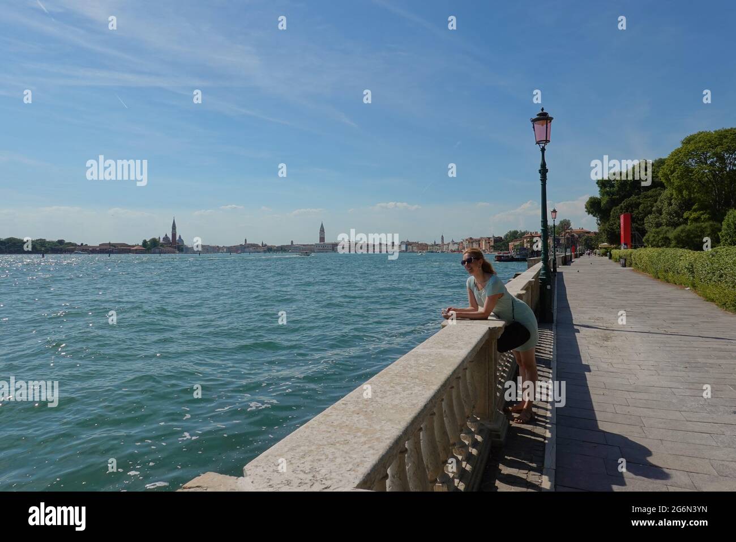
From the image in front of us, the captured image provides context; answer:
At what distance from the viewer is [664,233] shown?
130 ft

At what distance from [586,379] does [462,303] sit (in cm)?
1821

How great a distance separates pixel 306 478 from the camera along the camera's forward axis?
157cm

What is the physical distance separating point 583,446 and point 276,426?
5205mm

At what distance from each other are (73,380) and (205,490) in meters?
11.7

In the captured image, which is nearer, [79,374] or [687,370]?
[687,370]

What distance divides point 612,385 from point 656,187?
220 feet

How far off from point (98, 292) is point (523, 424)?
36976mm

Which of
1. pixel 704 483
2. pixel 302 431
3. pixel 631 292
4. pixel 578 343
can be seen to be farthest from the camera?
pixel 631 292

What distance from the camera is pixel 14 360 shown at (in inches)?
517

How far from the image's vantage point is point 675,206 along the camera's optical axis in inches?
1773

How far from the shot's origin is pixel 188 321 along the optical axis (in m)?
19.6

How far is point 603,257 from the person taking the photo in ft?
233

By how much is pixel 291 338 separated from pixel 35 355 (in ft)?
26.1

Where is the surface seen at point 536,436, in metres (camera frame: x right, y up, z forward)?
(1.68, -1.65, 4.30)

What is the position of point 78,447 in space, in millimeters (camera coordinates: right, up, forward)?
(-4769, -2904, 7113)

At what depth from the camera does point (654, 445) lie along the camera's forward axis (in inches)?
164

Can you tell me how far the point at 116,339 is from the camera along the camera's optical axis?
51.4 ft

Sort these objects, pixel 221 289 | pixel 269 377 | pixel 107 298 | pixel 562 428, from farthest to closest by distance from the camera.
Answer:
pixel 221 289 > pixel 107 298 > pixel 269 377 > pixel 562 428

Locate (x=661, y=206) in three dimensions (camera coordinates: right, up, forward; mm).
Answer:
(33132, 7253, 48750)

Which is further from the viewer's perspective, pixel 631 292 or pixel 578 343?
pixel 631 292

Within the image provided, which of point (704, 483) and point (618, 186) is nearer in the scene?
point (704, 483)

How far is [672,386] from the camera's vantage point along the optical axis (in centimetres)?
591
